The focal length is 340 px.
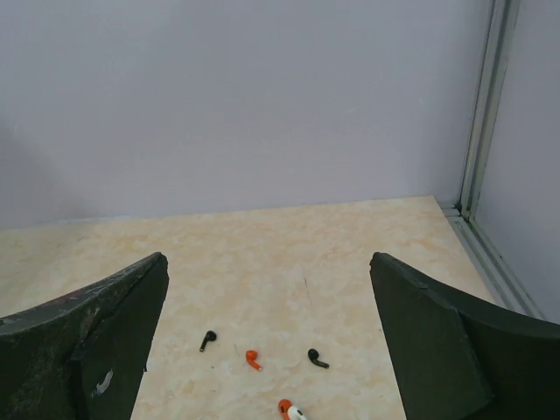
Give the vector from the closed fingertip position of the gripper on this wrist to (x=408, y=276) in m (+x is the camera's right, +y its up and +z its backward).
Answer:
(0.046, -0.001, 0.037)

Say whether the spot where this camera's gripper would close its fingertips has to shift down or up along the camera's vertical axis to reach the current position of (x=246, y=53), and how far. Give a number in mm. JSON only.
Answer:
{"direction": "up", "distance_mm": 308}

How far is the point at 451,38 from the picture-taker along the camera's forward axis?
0.58 meters

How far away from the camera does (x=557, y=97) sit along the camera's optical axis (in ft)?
1.45

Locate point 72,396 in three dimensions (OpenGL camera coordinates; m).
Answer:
(-0.048, -0.043, -0.079)

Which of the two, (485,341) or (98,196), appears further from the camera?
(98,196)

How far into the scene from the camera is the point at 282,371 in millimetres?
447

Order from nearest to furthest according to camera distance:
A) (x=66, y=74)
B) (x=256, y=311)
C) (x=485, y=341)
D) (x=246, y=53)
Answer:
1. (x=485, y=341)
2. (x=256, y=311)
3. (x=246, y=53)
4. (x=66, y=74)

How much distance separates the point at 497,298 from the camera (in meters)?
0.50

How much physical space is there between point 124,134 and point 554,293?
802 mm

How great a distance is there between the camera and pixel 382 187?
744 millimetres

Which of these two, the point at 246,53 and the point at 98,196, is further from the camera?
the point at 98,196

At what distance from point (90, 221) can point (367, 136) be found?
2.275ft

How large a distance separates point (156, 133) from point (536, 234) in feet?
2.31

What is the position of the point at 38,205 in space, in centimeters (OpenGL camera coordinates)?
(-59.9, 1.9, -84.3)

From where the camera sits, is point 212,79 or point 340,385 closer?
point 340,385

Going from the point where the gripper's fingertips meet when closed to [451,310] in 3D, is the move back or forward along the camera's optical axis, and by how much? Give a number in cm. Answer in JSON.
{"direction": "back", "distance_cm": 6.5}

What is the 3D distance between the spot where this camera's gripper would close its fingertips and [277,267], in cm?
47.6

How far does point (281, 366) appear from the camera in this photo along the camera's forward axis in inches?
17.84

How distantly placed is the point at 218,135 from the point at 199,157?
2.76 inches

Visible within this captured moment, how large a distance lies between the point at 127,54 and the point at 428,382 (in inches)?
28.11

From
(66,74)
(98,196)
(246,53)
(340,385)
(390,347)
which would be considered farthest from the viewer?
(98,196)

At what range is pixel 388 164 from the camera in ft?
2.35

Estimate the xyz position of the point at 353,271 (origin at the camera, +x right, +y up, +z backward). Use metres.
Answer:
(0.125, -0.099, -0.581)

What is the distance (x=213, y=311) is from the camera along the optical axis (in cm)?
55.1

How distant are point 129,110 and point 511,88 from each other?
2.274 feet

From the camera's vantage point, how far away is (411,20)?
56.9 centimetres
